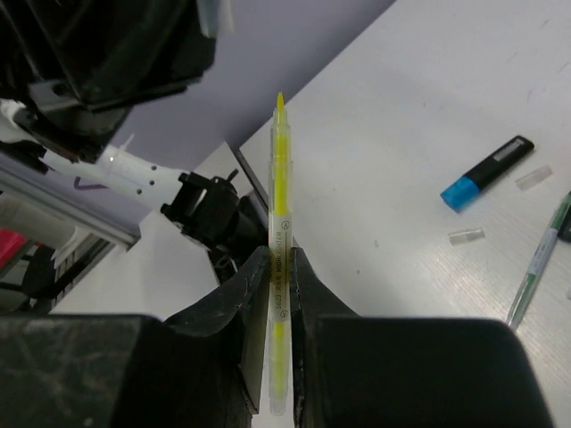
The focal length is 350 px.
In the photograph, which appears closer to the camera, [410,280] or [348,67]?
[410,280]

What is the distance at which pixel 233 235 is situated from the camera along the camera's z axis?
48.0cm

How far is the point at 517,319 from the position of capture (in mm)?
303

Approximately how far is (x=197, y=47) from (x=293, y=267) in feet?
0.309

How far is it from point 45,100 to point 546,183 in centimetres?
41.0

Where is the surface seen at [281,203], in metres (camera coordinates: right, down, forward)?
(-0.005, -0.003, 0.136)

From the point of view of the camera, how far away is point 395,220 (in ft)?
1.391

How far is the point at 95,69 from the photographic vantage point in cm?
13.8

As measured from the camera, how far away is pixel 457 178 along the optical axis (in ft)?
1.326

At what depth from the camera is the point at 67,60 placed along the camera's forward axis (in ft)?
0.445

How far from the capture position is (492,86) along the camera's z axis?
17.31 inches

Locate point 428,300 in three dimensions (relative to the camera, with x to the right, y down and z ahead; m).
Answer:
(0.138, 0.090, 0.355)

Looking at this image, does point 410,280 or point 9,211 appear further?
point 9,211

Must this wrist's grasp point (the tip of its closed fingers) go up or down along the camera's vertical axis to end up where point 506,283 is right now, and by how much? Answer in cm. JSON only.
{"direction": "down", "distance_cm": 4.8}

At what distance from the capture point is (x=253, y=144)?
689 millimetres

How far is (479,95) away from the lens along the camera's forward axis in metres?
0.444

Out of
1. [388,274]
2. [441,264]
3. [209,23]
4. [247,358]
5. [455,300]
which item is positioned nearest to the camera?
[247,358]

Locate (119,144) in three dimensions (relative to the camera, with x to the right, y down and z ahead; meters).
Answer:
(-0.328, -0.128, 0.658)

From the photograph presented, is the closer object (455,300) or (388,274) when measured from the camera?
(455,300)

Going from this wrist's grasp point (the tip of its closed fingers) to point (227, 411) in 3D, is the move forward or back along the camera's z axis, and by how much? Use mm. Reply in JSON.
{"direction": "back", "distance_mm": 90}

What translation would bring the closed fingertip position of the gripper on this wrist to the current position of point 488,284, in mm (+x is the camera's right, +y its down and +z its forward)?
(192, 51, 181)

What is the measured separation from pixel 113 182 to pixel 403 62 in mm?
468

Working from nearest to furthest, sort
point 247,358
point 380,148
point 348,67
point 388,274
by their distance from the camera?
point 247,358 → point 388,274 → point 380,148 → point 348,67

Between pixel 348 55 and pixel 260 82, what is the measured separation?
17.9 centimetres

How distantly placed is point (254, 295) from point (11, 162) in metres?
0.702

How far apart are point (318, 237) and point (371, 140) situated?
16.5 centimetres

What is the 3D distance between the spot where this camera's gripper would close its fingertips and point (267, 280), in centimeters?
4.6
